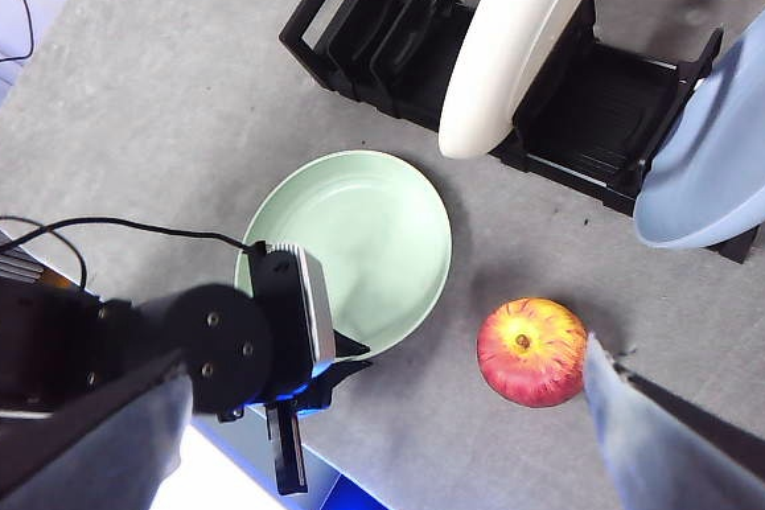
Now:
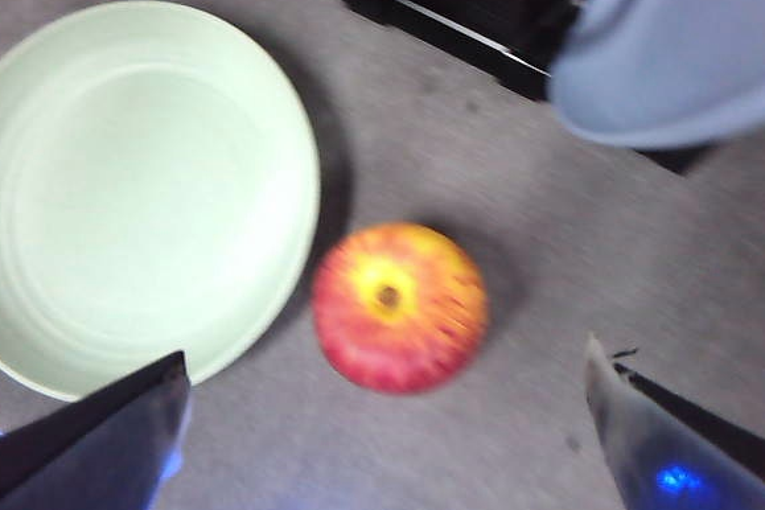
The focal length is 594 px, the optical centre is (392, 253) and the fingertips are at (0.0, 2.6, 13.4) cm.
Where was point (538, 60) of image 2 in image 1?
[628, 191]
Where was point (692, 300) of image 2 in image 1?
[747, 348]
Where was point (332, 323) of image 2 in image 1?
[488, 356]
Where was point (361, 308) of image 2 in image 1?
[506, 348]
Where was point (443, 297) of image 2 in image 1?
[556, 341]
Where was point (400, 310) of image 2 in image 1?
[530, 349]
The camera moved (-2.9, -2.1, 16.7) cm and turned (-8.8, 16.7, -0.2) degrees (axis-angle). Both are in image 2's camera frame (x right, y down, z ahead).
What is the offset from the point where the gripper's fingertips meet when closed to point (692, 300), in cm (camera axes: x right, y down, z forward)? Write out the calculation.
In image 1: (747, 348)
Lens distortion: small
With the camera's turn undone = (747, 348) rotated by (8.8, -16.7, 0.2) degrees = (539, 251)
Disparity in x = 539 − 692 = -153 px
Pixels from centre = 539 − 392 = 147 px
Depth = (focal length × move right − pixels from centre × move ahead) / disparity = (594 × (-2.9) − 147 × 16.7) / (-153) = (-1722.6 − 2454.9) / (-153) = -4177.5 / (-153) = 27.3 cm
Right of the camera = (x − centre x) × depth / focal length = (692 − 392) × 27.3 / 594 = 13.8 cm
Down from the camera = (y − centre y) × depth / focal length = (300 − 253) × 27.3 / 594 = 2.2 cm
From the fingertips = (right, down, depth) − fingertips = (13.8, 2.2, 27.3) − (0.0, 2.6, 13.4) = (13.8, -0.4, 13.9) cm
Between the fingers? no
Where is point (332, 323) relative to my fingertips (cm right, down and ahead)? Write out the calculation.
In image 1: (488, 356)
Lens distortion: small
With the camera's turn undone = (488, 356) rotated by (8.8, -16.7, 0.2) degrees = (313, 263)
Disparity in y = 263 − 323 = -60 px
Pixels from centre = 263 − 253 = 10 px
Depth = (focal length × move down − pixels from centre × move ahead) / disparity = (594 × (-2.1) − 10 × 16.7) / (-60) = (-1247.4 − 167) / (-60) = -1414.4 / (-60) = 23.6 cm
Right of the camera = (x − centre x) × depth / focal length = (332 − 392) × 23.6 / 594 = -2.4 cm
Down from the camera = (y − centre y) × depth / focal length = (323 − 253) × 23.6 / 594 = 2.8 cm
From the fingertips = (right, down, depth) − fingertips = (-2.4, 2.8, 23.6) − (0.0, 2.6, 13.4) = (-2.4, 0.2, 10.2) cm
Between the fingers? no
